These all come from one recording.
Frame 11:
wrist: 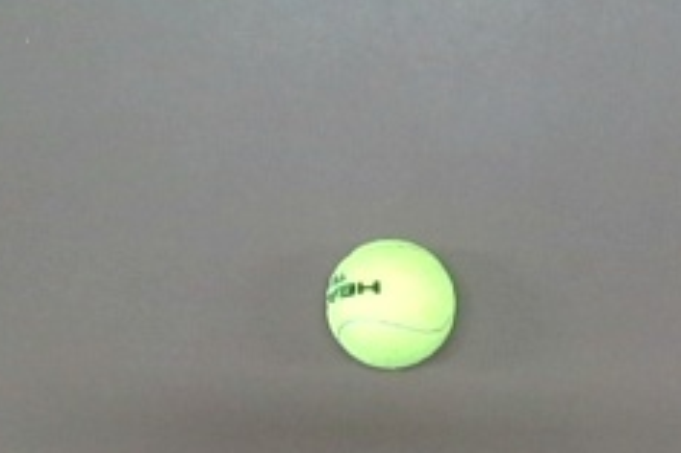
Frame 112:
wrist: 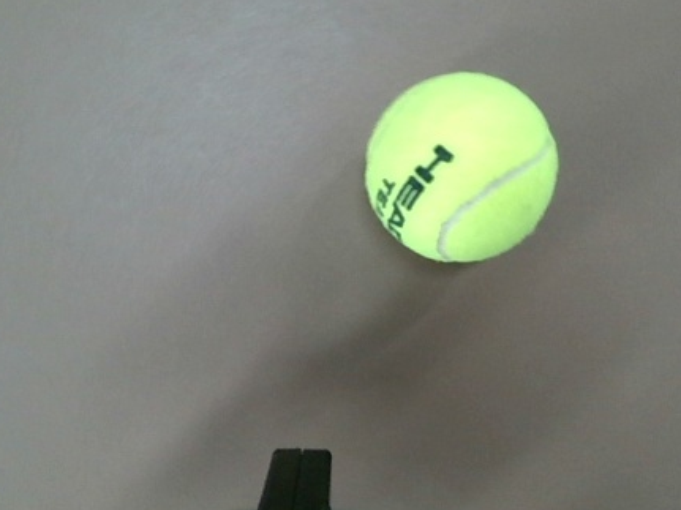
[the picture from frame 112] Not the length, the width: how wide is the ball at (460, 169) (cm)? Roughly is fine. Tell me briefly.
6 centimetres
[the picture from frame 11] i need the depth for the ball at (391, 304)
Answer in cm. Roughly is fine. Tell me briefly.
55 centimetres, roughly.
